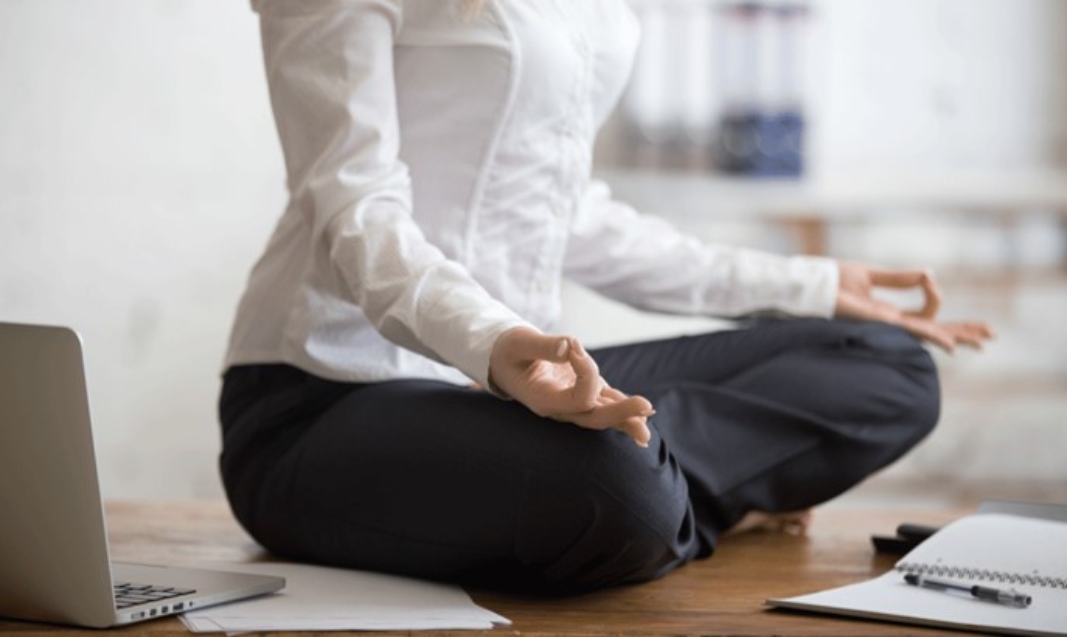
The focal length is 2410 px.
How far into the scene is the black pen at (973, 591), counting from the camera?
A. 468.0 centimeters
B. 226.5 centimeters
B
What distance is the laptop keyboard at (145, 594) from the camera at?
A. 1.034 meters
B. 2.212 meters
B
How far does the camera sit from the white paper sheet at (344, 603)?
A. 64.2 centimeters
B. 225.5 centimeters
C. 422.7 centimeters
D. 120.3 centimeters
B
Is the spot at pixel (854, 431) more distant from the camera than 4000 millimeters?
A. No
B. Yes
A
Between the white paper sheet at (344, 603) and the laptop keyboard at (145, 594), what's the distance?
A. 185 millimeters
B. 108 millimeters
A
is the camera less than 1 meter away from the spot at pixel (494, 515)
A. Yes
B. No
B
